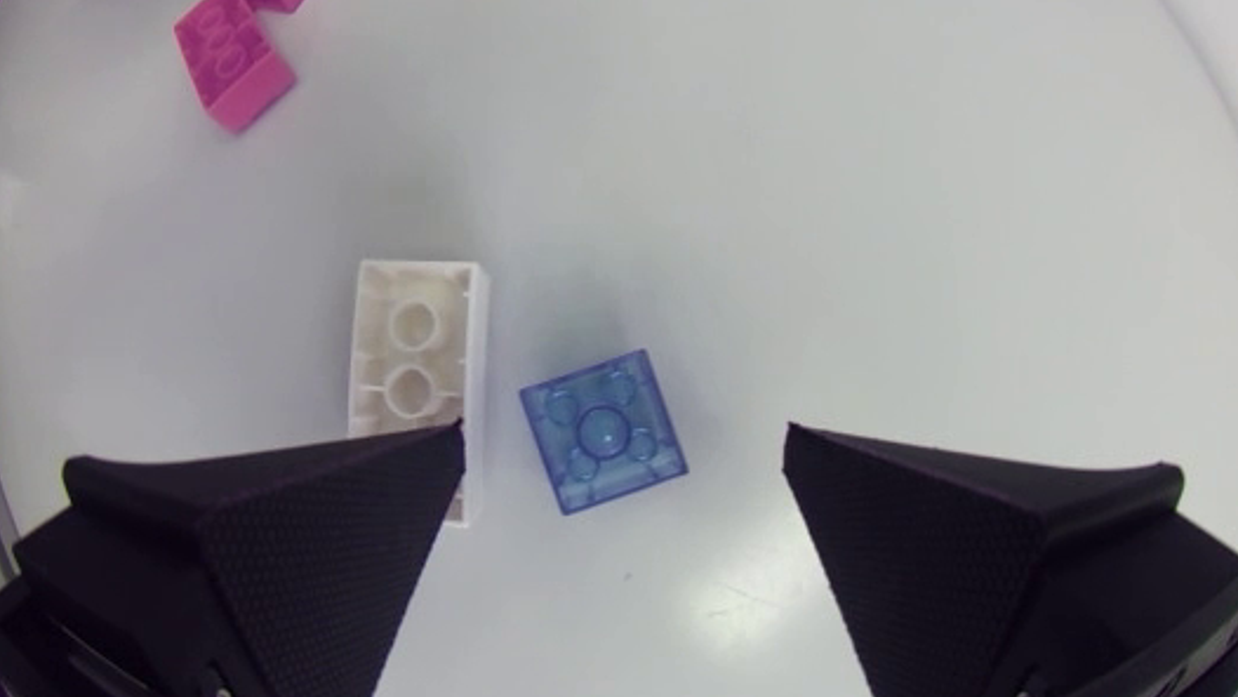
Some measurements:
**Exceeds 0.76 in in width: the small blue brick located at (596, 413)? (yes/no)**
yes

